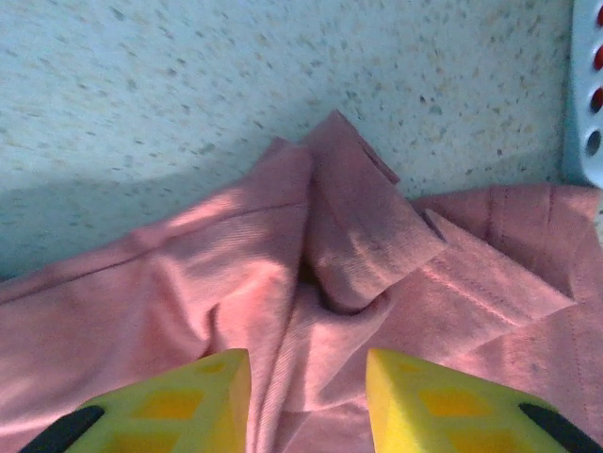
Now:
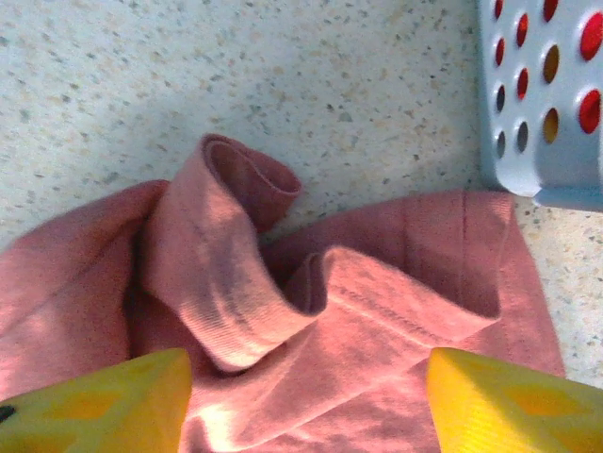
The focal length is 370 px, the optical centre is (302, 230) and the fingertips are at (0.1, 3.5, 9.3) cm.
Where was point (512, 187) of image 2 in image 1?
[600, 183]
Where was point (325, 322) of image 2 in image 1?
[410, 291]
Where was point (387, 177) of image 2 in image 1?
[470, 169]
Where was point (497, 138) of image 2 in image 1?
[589, 137]
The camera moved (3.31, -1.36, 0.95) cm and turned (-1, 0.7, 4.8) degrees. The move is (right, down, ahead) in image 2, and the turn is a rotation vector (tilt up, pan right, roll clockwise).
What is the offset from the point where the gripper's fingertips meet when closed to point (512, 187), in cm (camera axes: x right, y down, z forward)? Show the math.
In image 1: (600, 183)
Lens distortion: small
With the camera's turn undone = (600, 183) rotated by (1, -0.7, -4.8) degrees = (588, 152)
Shift in x = 588 - 512 = 76 px
Pixels from centre = 588 - 302 = 286 px
Depth = (focal length * move right - pixels from centre * move ahead) / shift = (370 * 3.31 - 286 * 0.95) / 76 = (1224.7 - 271.7) / 76 = 953 / 76 = 12.5 cm
Right of the camera = (x - centre x) * depth / focal length = (512 - 302) * 12.5 / 370 = 7.1 cm
Down from the camera = (y - centre y) * depth / focal length = (187 - 230) * 12.5 / 370 = -1.5 cm
Offset = (right, down, depth) - fingertips = (7.1, -1.5, 12.5) - (0.1, 3.5, 9.3) = (7.0, -5.0, 3.2) cm
Between the fingers? no
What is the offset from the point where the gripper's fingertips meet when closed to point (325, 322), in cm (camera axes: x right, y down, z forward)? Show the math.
In image 1: (410, 291)
Lens distortion: small
With the camera's turn undone = (410, 291) rotated by (1, -0.7, -4.8) degrees = (409, 275)
Shift in x = 409 - 325 = 84 px
Pixels from centre = 409 - 302 = 107 px
Depth = (focal length * move right - pixels from centre * move ahead) / shift = (370 * 3.31 - 107 * 0.95) / 84 = (1224.7 - 101.65) / 84 = 1123.05 / 84 = 13.4 cm
Right of the camera = (x - centre x) * depth / focal length = (325 - 302) * 13.4 / 370 = 0.8 cm
Down from the camera = (y - centre y) * depth / focal length = (322 - 230) * 13.4 / 370 = 3.3 cm
Offset = (right, down, depth) - fingertips = (0.8, 3.3, 13.4) - (0.1, 3.5, 9.3) = (0.7, -0.2, 4.1) cm
Between the fingers? no
